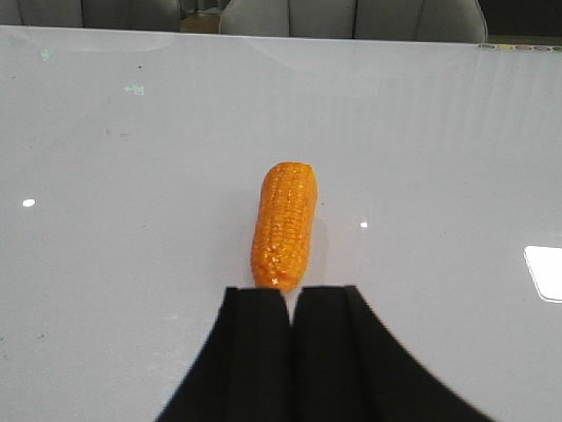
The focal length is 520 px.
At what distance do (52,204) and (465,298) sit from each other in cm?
33.5

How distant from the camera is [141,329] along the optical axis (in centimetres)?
32.7

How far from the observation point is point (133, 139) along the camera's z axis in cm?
54.2

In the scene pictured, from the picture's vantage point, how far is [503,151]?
52.3 cm

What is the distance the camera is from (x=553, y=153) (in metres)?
0.52

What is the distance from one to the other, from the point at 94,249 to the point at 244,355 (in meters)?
0.33

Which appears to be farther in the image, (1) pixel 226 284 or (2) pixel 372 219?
(2) pixel 372 219

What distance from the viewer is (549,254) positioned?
388 millimetres

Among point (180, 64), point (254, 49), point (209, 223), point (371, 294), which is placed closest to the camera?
point (371, 294)

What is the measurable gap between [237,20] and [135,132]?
46.0cm

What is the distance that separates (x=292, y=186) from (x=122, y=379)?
17.3cm

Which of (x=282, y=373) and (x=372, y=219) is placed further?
(x=372, y=219)

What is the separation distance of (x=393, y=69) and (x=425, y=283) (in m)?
0.45

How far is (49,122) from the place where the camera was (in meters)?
0.58

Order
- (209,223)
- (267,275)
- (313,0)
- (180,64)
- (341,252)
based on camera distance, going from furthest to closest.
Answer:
(313,0) → (180,64) → (209,223) → (341,252) → (267,275)

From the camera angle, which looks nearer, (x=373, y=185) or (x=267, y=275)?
(x=267, y=275)

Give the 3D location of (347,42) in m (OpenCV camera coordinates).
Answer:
(0.107, -0.271, 0.827)

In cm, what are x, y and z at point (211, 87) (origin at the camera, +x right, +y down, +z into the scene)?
(-9.0, -16.1, 66.9)

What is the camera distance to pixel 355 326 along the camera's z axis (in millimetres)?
98

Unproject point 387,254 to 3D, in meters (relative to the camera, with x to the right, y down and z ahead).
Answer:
(0.079, 0.032, 0.388)

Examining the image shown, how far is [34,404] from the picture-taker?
28.4 cm

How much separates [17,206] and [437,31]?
72.9 cm

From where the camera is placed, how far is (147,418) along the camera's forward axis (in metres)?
0.28
